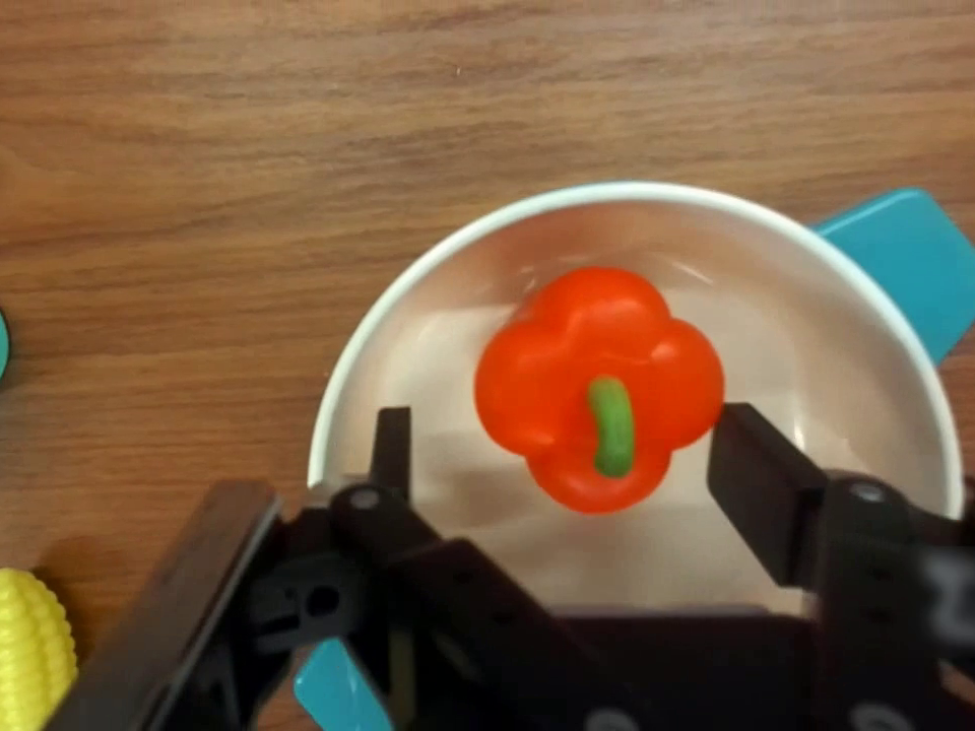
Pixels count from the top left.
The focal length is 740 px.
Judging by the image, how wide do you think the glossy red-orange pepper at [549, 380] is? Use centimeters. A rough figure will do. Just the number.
5

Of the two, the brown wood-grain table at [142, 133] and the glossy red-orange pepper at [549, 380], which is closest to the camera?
glossy red-orange pepper

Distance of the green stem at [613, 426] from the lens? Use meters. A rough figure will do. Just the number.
0.15

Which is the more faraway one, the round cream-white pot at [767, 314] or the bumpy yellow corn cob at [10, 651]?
bumpy yellow corn cob

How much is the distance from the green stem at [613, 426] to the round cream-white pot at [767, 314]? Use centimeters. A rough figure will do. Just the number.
5

